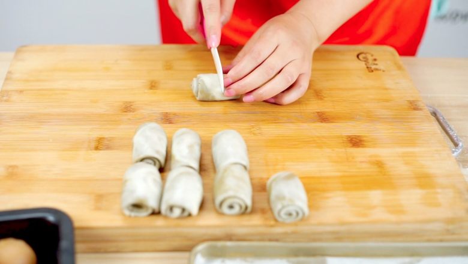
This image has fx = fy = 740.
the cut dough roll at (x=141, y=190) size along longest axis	5.0 cm
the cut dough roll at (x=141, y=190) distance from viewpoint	68.0 cm
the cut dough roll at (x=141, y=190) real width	3.5 cm
